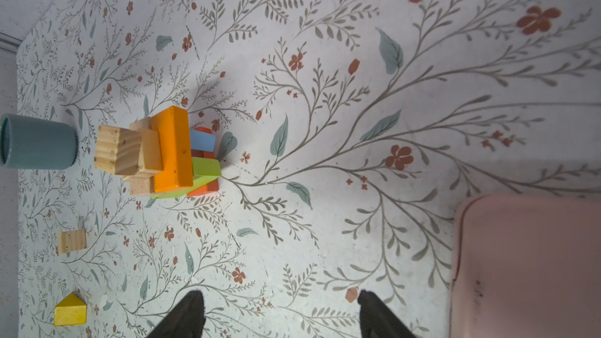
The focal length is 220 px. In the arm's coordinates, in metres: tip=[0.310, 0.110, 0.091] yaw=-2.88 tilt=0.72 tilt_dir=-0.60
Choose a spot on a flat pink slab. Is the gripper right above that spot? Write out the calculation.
Flat pink slab: at (529, 286)
Where the gripper would land: (333, 256)
Gap right in the image ≈ 0.092 m
Gap up in the image ≈ 0.006 m (measured in the arm's xy plane; from this camera angle, the point appears below the landing spot)
Image right, in the arm's axes = (cos(yaw), sin(yaw)) = (cos(-2.88), sin(-2.88)) = (-0.966, -0.259)
Image up, in the arm's axes = (-sin(yaw), cos(yaw)) = (0.259, -0.966)
Move = gap right × image right + gap up × image up = 0.092 × (-0.966, -0.259) + 0.006 × (0.259, -0.966) = (-0.087, -0.030) m
Goal = tip + move = (0.310, 0.110) + (-0.087, -0.030) = (0.223, 0.080) m
Distance to move = √((-0.087)² + (-0.030)²) = 0.092 m
Lined up (within 0.02 m)? 0.092 ≥ 0.02, so no
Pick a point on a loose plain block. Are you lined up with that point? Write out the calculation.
Loose plain block: at (71, 241)
Where the gripper would land: (333, 256)
Gap right in the image ≈ -0.405 m
Gap up in the image ≈ -0.025 m (measured in the arm's xy plane; from this camera angle, the point appears above the landing spot)
Image right, in the arm's axes = (cos(yaw), sin(yaw)) = (cos(-2.88), sin(-2.88)) = (-0.966, -0.259)
Image up, in the arm's axes = (-sin(yaw), cos(yaw)) = (0.259, -0.966)
Move = gap right × image right + gap up × image up = -0.405 × (-0.966, -0.259) + (-0.025) × (0.259, -0.966) = (0.385, 0.129) m
Goal = tip + move = (0.310, 0.110) + (0.385, 0.129) = (0.695, 0.239) m
Distance to move = √(0.385² + 0.129²) = 0.406 m
Lined up (within 0.02 m)? 0.406 ≥ 0.02, so no
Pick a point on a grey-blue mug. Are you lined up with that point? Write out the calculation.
Grey-blue mug: at (37, 142)
Where the gripper would land: (333, 256)
Gap right in the image ≈ -0.429 m
Gap up in the image ≈ 0.116 m
Image right, in the arm's axes = (cos(yaw), sin(yaw)) = (cos(-2.88), sin(-2.88)) = (-0.966, -0.259)
Image up, in the arm's axes = (-sin(yaw), cos(yaw)) = (0.259, -0.966)
Move = gap right × image right + gap up × image up = -0.429 × (-0.966, -0.259) + 0.116 × (0.259, -0.966) = (0.444, -0.001) m
Goal = tip + move = (0.310, 0.110) + (0.444, -0.001) = (0.754, 0.109) m
Distance to move = √(0.444² + (-0.001)²) = 0.444 m
Lined up (within 0.02 m)? 0.444 ≥ 0.02, so no
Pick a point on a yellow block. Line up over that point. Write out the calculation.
Yellow block: at (70, 311)
Where the gripper would land: (333, 256)
Gap right in the image ≈ -0.413 m
Gap up in the image ≈ -0.127 m
Image right, in the arm's axes = (cos(yaw), sin(yaw)) = (cos(-2.88), sin(-2.88)) = (-0.966, -0.259)
Image up, in the arm's axes = (-sin(yaw), cos(yaw)) = (0.259, -0.966)
Move = gap right × image right + gap up × image up = -0.413 × (-0.966, -0.259) + (-0.127) × (0.259, -0.966) = (0.366, 0.230) m
Goal = tip + move = (0.310, 0.110) + (0.366, 0.230) = (0.676, 0.340) m
Distance to move = √(0.366² + 0.230²) = 0.432 m
Lined up already (within 0.02 m)? 0.432 ≥ 0.02, so no
